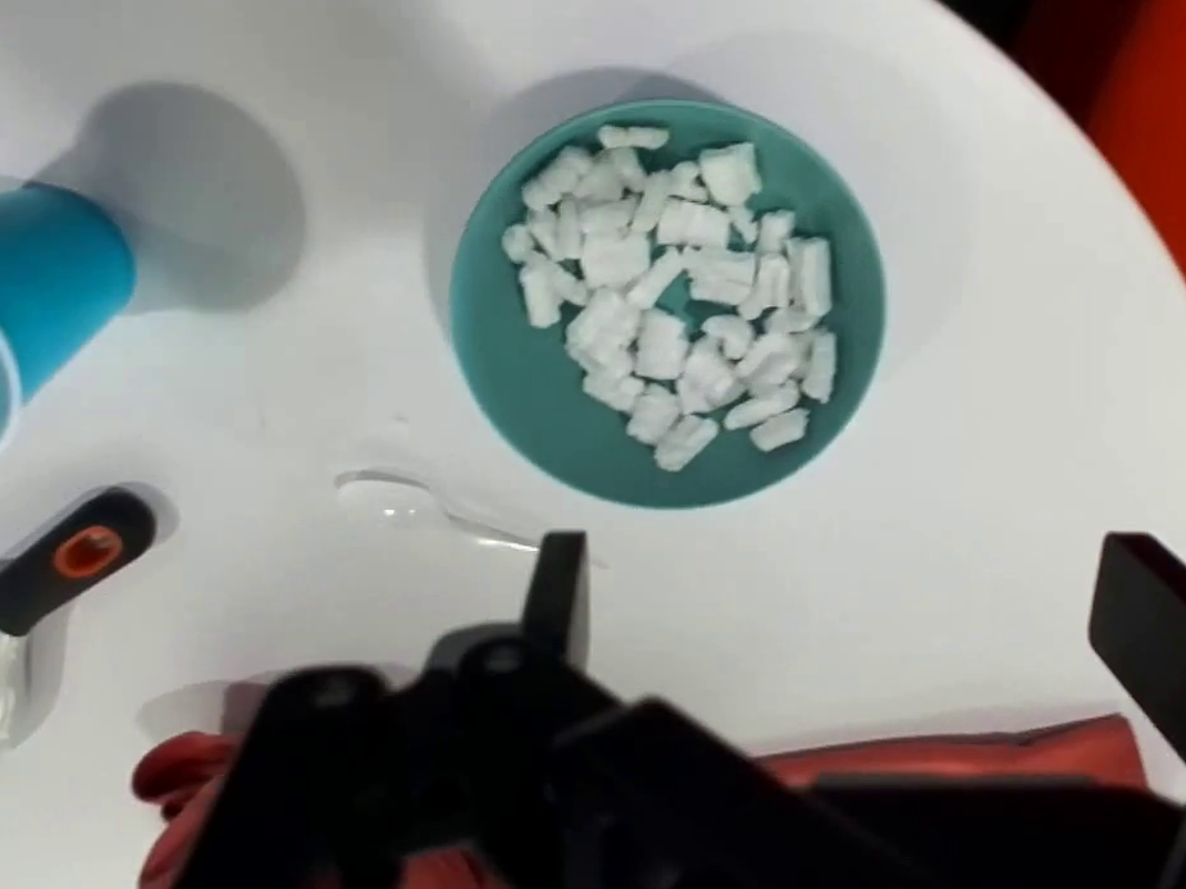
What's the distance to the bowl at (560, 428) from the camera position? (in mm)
423
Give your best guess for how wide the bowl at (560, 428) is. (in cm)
17.5
